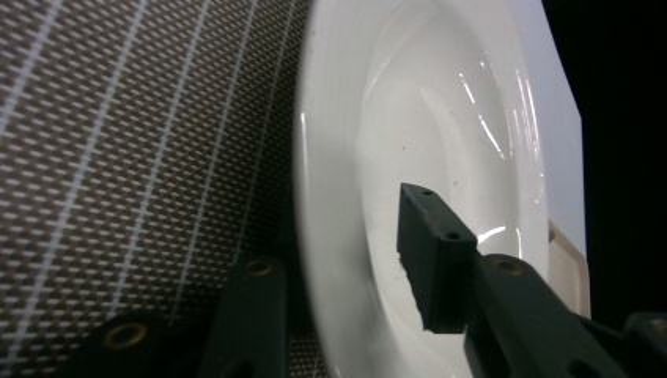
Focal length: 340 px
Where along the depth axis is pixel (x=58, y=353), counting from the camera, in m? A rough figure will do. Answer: It's 0.06 meters away.
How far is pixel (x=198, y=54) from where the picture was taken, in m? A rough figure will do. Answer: 0.09 meters from the camera.
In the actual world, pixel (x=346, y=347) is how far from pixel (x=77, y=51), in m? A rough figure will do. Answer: ~0.08 meters
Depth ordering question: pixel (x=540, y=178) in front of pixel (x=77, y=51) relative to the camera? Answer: no
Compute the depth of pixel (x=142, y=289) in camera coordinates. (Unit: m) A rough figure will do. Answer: 0.07 meters, roughly.
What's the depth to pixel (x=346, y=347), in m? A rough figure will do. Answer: 0.07 meters or so.
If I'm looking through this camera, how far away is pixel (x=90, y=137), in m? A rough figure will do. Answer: The depth is 0.07 meters.
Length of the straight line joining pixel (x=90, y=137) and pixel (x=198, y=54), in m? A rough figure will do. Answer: Straight line: 0.03 meters.
